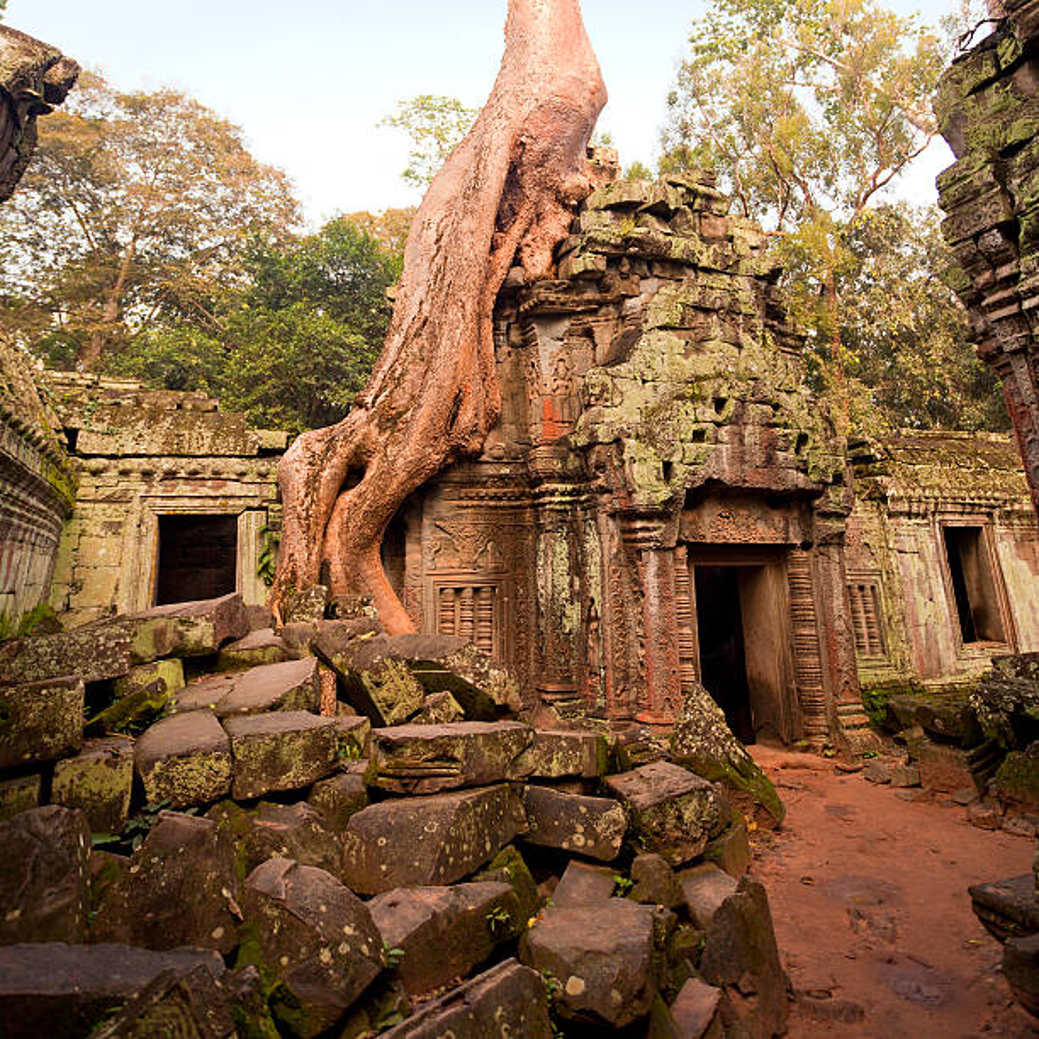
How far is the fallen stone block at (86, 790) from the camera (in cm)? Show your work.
Opposite edges: (94, 739), (94, 833)
Physical span: about 33.3 cm
Span in the image = 833 - 739 = 94 px
Focal length: about 650 px
Depth = focal length * physical span / span in the image = 650 * 33.3 / 94 = 230.3 cm
